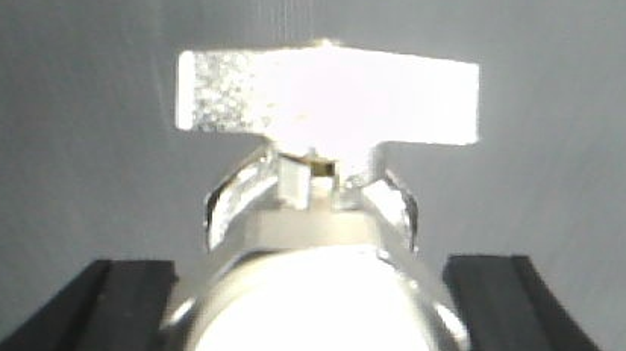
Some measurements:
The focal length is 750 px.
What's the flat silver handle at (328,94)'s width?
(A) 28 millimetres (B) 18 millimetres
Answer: B
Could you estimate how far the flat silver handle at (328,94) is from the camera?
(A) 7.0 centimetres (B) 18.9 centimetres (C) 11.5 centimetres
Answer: C
